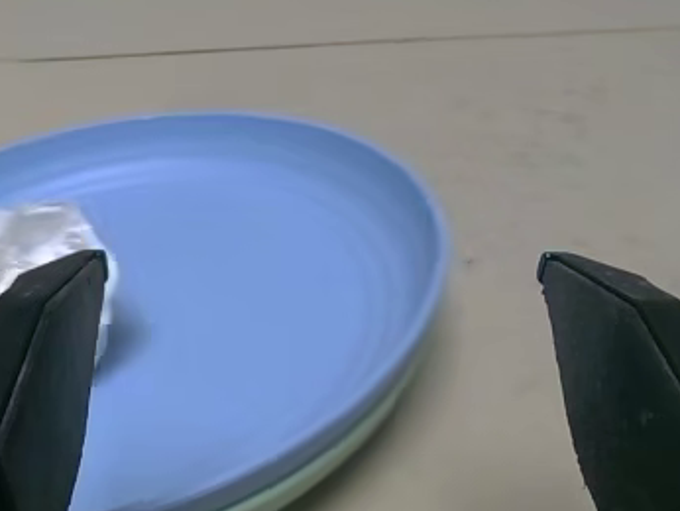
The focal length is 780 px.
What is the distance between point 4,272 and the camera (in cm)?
18.4

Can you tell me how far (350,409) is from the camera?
0.160 m

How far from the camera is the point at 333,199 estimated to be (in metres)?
0.251

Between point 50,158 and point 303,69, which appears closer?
point 50,158

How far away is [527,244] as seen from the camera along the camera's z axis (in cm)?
26.7

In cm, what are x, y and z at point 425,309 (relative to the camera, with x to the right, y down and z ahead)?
(2.0, 1.2, 18.3)

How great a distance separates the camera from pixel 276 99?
0.382m

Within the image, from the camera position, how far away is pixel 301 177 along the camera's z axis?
10.33 inches

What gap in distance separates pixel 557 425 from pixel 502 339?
0.034 m

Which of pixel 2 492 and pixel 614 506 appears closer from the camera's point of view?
pixel 2 492

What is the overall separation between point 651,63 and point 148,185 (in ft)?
0.860

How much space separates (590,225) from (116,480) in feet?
0.600

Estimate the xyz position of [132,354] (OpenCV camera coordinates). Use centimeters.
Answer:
(-5.6, 2.7, 20.6)

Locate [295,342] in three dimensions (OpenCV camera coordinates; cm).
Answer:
(-1.2, 2.3, 20.5)

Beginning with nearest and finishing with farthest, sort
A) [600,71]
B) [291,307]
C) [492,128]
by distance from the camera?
[291,307] < [492,128] < [600,71]

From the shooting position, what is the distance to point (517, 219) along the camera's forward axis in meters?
0.280

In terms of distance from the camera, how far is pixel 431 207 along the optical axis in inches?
8.57

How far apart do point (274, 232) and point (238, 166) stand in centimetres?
4.1

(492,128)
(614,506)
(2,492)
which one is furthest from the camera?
(492,128)

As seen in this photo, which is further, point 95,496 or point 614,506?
point 95,496

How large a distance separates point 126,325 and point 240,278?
37 mm

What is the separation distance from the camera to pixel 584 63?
0.399 meters

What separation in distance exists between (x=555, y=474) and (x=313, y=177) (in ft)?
0.401
